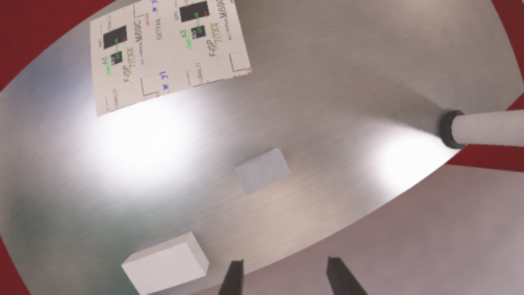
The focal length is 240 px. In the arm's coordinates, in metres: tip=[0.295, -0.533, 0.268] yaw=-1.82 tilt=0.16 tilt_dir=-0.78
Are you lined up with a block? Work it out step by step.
Block: at (262, 170)
Where the gripper would land: (253, 178)
Offset right in the picture ≈ 0.013 m
Offset up in the picture ≈ 0.011 m
Picture right, in the arm's axes = (cos(yaw), sin(yaw)) = (cos(-1.82), sin(-1.82)) = (-0.247, -0.969)
Picture up, in the arm's axes = (-sin(yaw), cos(yaw)) = (0.969, -0.247)
Move = offset right × picture right + offset up × picture up = 0.013 × (-0.247, -0.969) + 0.011 × (0.969, -0.247) = (0.007, -0.015) m
New position = tip + move = (0.295, -0.533) + (0.007, -0.015) = (0.302, -0.548) m
Length of the move = √(0.007² + (-0.015)²) = 0.017 m
Lined up (within 0.02 m)? 0.017 < 0.02, so yes
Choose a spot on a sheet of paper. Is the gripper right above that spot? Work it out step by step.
Sheet of paper: at (164, 50)
Where the gripper would land: (253, 178)
Offset right in the picture ≈ -0.158 m
Offset up in the picture ≈ 0.218 m
Picture right, in the arm's axes = (cos(yaw), sin(yaw)) = (cos(-1.82), sin(-1.82)) = (-0.247, -0.969)
Picture up, in the arm's axes = (-sin(yaw), cos(yaw)) = (0.969, -0.247)
Move = offset right × picture right + offset up × picture up = -0.158 × (-0.247, -0.969) + 0.218 × (0.969, -0.247) = (0.250, 0.099) m
New position = tip + move = (0.295, -0.533) + (0.250, 0.099) = (0.545, -0.434) m
Length of the move = √(0.250² + 0.099²) = 0.269 m
Lined up (within 0.02 m)? 0.269 ≥ 0.02, so no
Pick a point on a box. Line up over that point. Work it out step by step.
Box: at (166, 265)
Where the gripper would land: (253, 178)
Offset right in the picture ≈ -0.145 m
Offset up in the picture ≈ -0.145 m
Picture right, in the arm's axes = (cos(yaw), sin(yaw)) = (cos(-1.82), sin(-1.82)) = (-0.247, -0.969)
Picture up, in the arm's axes = (-sin(yaw), cos(yaw)) = (0.969, -0.247)
Move = offset right × picture right + offset up × picture up = -0.145 × (-0.247, -0.969) + (-0.145) × (0.969, -0.247) = (-0.105, 0.176) m
New position = tip + move = (0.295, -0.533) + (-0.105, 0.176) = (0.190, -0.357) m
Length of the move = √((-0.105)² + 0.176²) = 0.205 m
Lined up already (within 0.02 m)? 0.205 ≥ 0.02, so no
